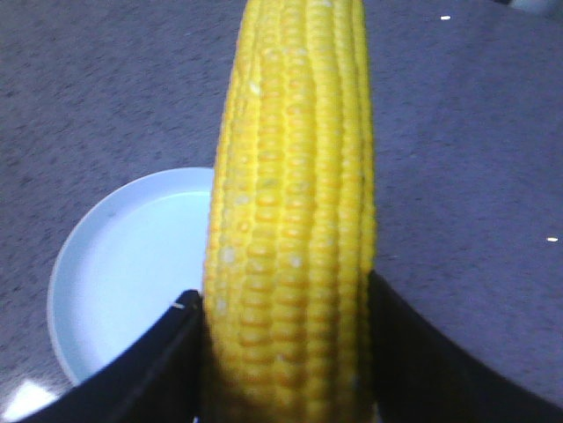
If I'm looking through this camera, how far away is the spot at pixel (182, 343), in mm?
90 mm
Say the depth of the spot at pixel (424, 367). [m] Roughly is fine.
0.08 m
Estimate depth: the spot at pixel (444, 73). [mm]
420 mm
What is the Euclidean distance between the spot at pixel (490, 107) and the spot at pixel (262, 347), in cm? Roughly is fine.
39 cm
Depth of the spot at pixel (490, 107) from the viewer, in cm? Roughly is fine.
40 cm
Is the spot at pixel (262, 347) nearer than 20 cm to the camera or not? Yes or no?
Yes
